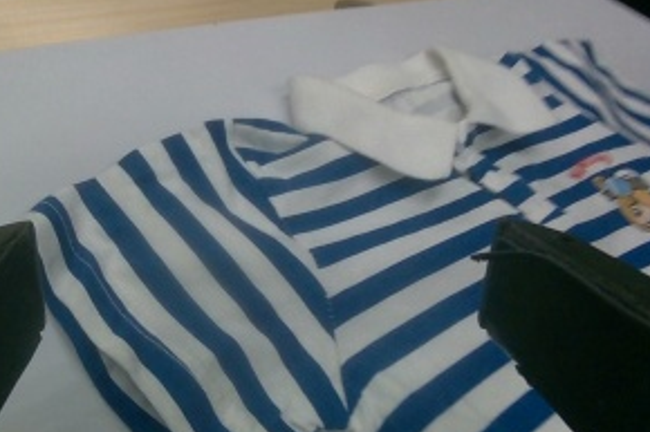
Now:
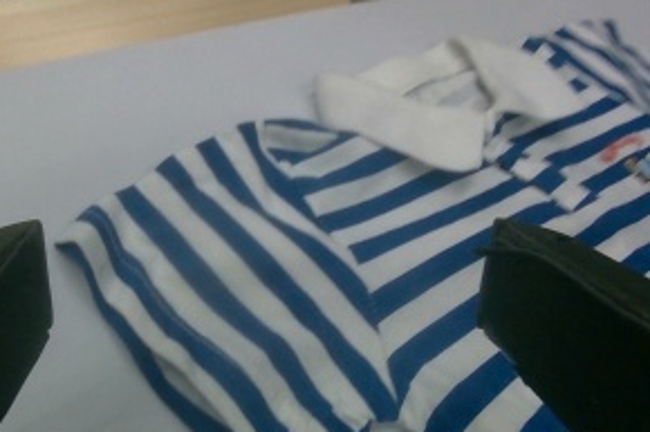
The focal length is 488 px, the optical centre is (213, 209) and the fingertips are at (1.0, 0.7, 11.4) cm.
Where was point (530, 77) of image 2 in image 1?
[505, 91]
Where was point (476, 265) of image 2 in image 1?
[439, 274]
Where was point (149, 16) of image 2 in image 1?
[133, 10]
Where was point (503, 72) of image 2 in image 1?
[479, 85]
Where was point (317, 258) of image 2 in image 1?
[277, 260]
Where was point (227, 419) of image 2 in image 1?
[168, 421]
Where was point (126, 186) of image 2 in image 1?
[86, 179]
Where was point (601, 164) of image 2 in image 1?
[570, 180]
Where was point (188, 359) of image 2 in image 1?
[133, 358]
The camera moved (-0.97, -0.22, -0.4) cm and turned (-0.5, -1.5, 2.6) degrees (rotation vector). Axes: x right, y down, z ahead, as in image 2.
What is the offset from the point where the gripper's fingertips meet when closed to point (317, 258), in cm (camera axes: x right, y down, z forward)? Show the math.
Match in image 1: (277, 260)
Lens distortion: small
Without the rotation = (277, 260) rotated by (0.5, 1.5, -2.6) degrees = (292, 253)
Shift in x = 292 - 317 = -25 px
Pixels from centre = 292 - 213 = 79 px
Depth = (focal length * move right - pixels from centre * move ahead) / shift = (488 * (-0.97) - 79 * (-0.4)) / (-25) = (-473.36 - (-31.6)) / (-25) = -441.76 / (-25) = 17.7 cm
Right of the camera = (x - centre x) * depth / focal length = (317 - 213) * 17.7 / 488 = 3.8 cm
Down from the camera = (y - centre y) * depth / focal length = (258 - 209) * 17.7 / 488 = 1.8 cm
From the fingertips = (right, down, depth) - fingertips = (3.8, 1.8, 17.7) - (1.0, 0.7, 11.4) = (2.8, 1.1, 6.3) cm
If I closed now, would that point be between the fingertips? no
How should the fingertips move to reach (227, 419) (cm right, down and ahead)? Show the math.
Match in image 1: (168, 421)
Lens distortion: small
Without the rotation = (168, 421) rotated by (0.5, 1.5, -2.6) degrees = (191, 417)
Shift in x = 191 - 227 = -36 px
Pixels from centre = 191 - 213 = -22 px
Depth = (focal length * move right - pixels from centre * move ahead) / shift = (488 * (-0.97) - (-22) * (-0.4)) / (-36) = (-473.36 - 8.8) / (-36) = -482.16 / (-36) = 13.4 cm
Right of the camera = (x - centre x) * depth / focal length = (227 - 213) * 13.4 / 488 = 0.4 cm
Down from the camera = (y - centre y) * depth / focal length = (419 - 209) * 13.4 / 488 = 5.8 cm
From the fingertips = (right, down, depth) - fingertips = (0.4, 5.8, 13.4) - (1.0, 0.7, 11.4) = (-0.6, 5.1, 2.0) cm
If I closed now, would that point be between the fingertips? no
